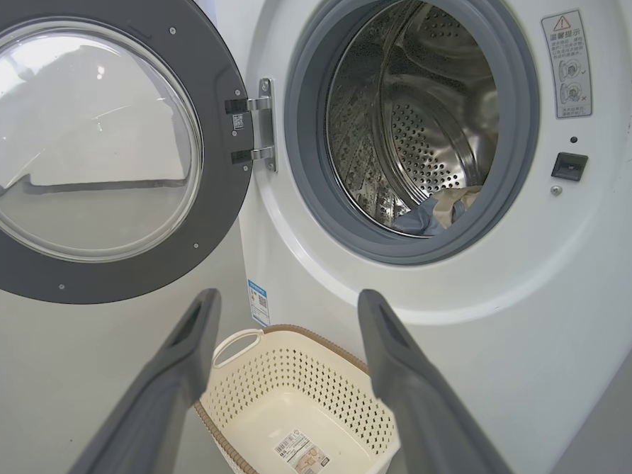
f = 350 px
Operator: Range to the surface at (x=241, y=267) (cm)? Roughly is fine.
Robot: 99 cm.
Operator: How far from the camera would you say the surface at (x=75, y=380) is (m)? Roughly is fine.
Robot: 0.62 m.
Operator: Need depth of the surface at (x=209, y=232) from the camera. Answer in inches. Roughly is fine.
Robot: 21 in.
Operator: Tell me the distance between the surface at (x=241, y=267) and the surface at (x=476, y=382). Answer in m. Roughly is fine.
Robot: 0.71 m.
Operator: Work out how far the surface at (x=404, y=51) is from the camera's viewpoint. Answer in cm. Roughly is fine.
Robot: 62 cm.
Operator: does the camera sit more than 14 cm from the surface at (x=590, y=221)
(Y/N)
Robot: Y.
